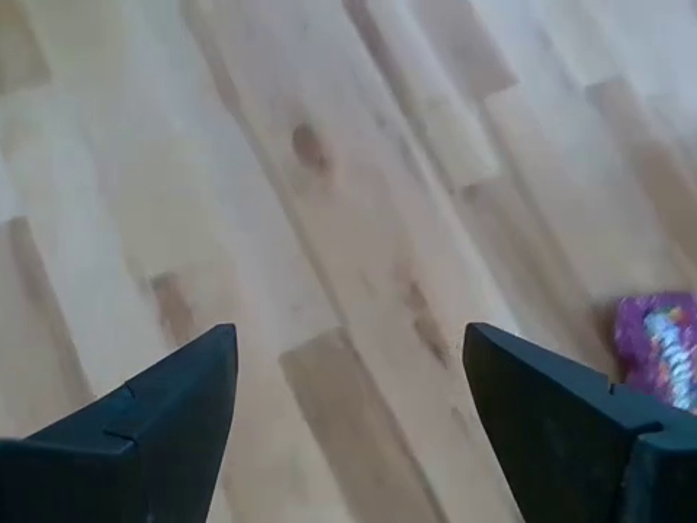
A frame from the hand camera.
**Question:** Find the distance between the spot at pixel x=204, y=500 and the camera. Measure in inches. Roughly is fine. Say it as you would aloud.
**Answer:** three inches

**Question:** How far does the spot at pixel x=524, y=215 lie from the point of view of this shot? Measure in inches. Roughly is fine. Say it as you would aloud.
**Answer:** twelve inches

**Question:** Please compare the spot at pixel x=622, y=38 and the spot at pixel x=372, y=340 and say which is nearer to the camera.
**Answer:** the spot at pixel x=372, y=340

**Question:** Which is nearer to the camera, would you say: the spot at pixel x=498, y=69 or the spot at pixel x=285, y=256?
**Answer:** the spot at pixel x=285, y=256

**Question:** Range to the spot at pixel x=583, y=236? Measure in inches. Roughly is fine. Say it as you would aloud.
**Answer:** twelve inches

